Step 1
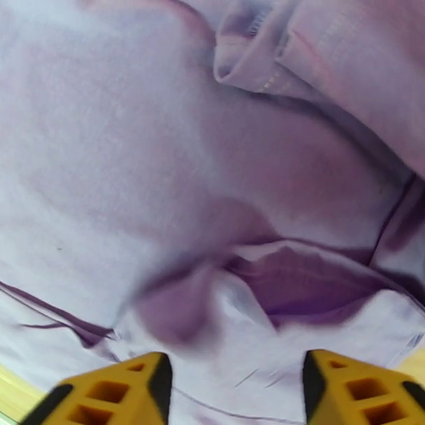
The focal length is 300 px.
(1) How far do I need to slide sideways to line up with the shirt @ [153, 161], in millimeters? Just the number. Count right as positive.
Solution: -35
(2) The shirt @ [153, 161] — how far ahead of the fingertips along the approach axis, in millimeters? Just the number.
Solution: 55
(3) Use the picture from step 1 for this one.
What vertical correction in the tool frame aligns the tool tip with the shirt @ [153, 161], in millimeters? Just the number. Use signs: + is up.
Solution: 53
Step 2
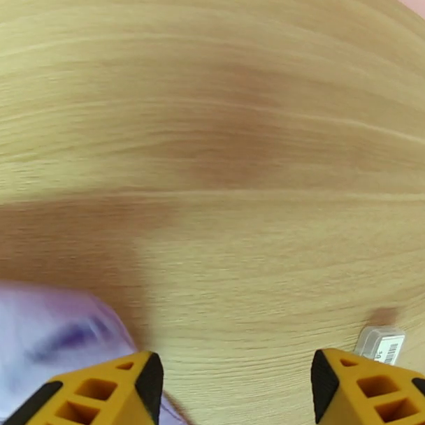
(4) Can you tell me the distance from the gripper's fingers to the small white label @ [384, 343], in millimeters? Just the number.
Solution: 140
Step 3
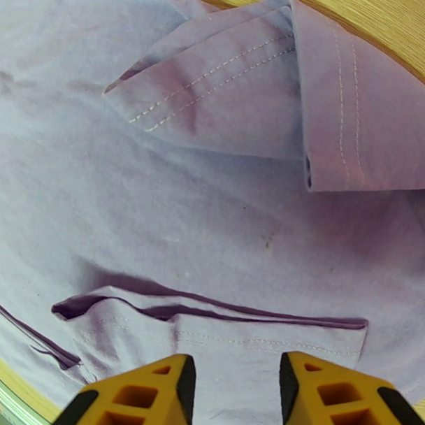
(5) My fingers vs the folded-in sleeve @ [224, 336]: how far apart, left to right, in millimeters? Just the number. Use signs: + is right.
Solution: -7
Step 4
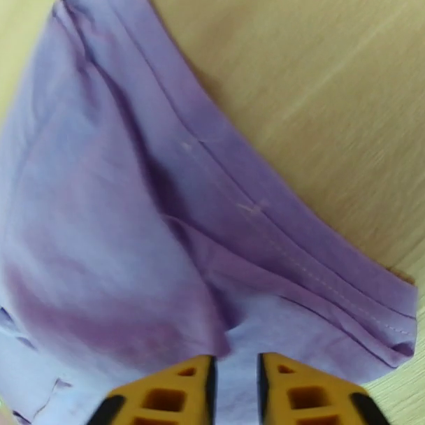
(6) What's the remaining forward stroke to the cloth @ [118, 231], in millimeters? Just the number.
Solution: 49
